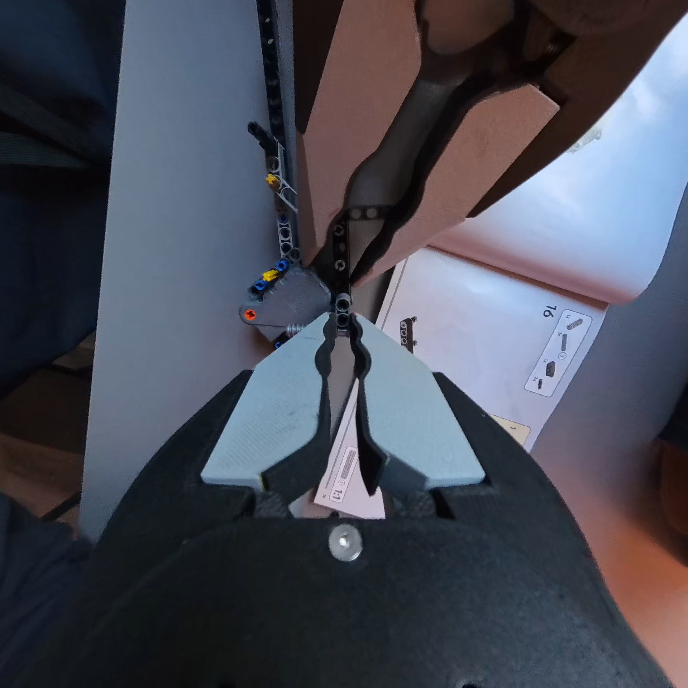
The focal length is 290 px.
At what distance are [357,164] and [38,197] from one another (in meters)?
0.225

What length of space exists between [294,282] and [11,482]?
1.679m

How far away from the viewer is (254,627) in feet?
0.133

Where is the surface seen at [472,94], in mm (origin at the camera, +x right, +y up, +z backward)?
(39, 75, -87)

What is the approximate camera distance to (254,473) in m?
0.064

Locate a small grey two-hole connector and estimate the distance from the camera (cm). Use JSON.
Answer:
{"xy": [342, 309], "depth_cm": 15.0}

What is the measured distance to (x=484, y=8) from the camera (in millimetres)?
82

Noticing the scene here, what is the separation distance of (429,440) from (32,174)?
0.914 feet

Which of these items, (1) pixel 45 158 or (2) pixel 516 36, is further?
(1) pixel 45 158

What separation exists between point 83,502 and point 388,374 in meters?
0.297

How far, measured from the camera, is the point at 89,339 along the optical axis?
313 millimetres

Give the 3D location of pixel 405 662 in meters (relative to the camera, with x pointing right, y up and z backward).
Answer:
(0.008, -0.042, -0.038)

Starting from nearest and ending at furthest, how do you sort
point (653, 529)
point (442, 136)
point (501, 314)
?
point (442, 136) → point (501, 314) → point (653, 529)

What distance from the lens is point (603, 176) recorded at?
0.152 meters

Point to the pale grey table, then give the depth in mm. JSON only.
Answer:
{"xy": [178, 223], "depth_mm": 188}

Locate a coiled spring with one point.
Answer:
(294, 329)

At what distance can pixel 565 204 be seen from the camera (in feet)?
0.498

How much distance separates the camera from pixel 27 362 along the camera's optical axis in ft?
0.690

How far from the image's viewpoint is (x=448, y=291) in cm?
17.8

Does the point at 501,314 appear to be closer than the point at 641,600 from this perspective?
Yes
